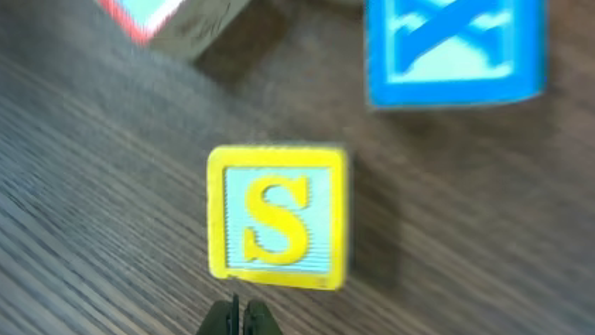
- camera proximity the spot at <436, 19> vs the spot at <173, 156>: the spot at <436, 19>
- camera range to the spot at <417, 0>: 0.090 m
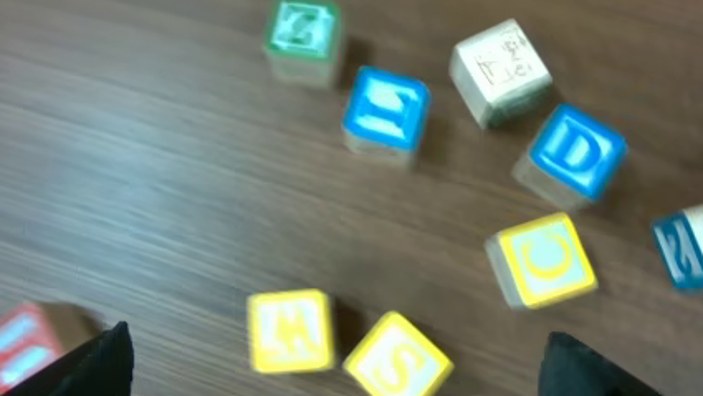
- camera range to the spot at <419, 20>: 0.270 m
